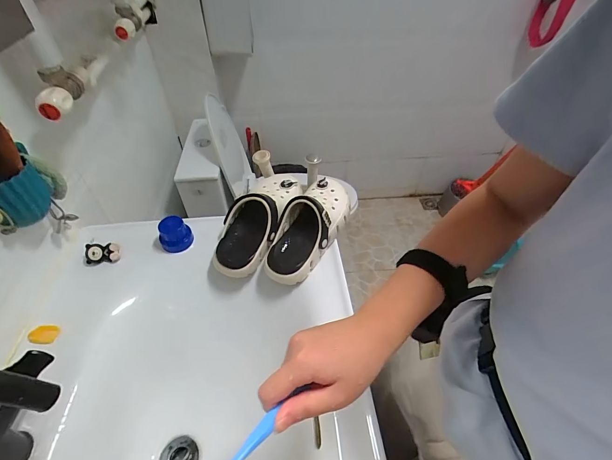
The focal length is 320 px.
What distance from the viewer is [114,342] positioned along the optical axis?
0.549 m

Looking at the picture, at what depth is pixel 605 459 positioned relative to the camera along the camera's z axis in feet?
0.624

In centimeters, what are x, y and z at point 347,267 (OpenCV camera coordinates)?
(20.2, 18.2, 156.4)

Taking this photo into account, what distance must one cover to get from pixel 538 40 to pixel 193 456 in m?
1.753

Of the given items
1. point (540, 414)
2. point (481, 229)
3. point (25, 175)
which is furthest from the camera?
point (25, 175)

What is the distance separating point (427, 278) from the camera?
293 mm

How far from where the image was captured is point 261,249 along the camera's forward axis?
587 mm

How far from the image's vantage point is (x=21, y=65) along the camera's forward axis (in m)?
0.488

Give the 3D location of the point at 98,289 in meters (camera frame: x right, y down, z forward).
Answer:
(-0.368, 0.106, 0.566)

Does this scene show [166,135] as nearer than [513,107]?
No

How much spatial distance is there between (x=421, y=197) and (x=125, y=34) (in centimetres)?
171.5

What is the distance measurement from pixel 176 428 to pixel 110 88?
0.895 m

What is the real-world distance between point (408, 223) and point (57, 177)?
1676 millimetres

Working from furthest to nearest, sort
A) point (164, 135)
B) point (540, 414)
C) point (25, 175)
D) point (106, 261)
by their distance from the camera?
point (164, 135) → point (106, 261) → point (25, 175) → point (540, 414)

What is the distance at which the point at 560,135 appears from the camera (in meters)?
0.237

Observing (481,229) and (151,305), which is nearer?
(481,229)

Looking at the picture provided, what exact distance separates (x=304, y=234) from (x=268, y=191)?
116mm

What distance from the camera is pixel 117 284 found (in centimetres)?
58.3

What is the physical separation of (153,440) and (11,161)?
0.465 m

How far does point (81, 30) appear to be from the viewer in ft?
2.212

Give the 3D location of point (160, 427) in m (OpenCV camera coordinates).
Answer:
(-0.241, 0.327, 0.528)

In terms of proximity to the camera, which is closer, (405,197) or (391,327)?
(391,327)

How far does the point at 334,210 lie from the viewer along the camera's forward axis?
61.3 cm
